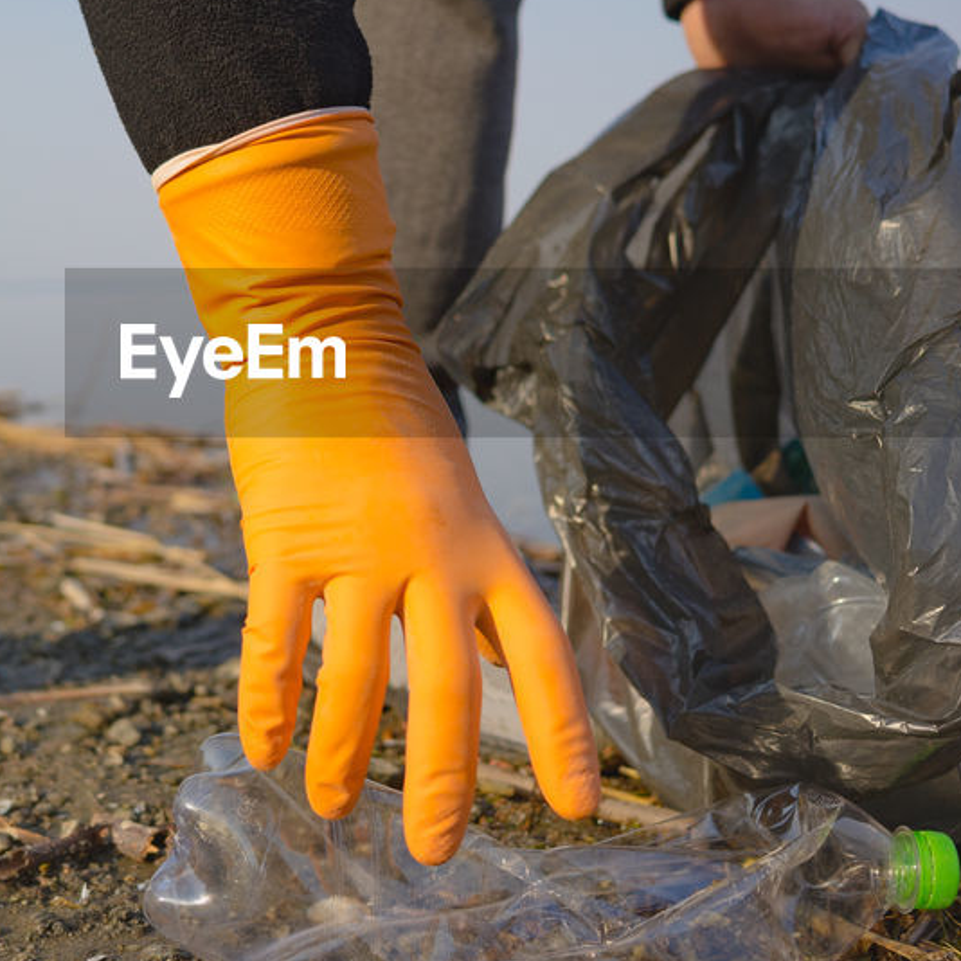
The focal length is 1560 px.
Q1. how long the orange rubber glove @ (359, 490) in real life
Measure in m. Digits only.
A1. 0.246

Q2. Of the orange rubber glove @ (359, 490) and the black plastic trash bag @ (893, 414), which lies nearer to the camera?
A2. orange rubber glove

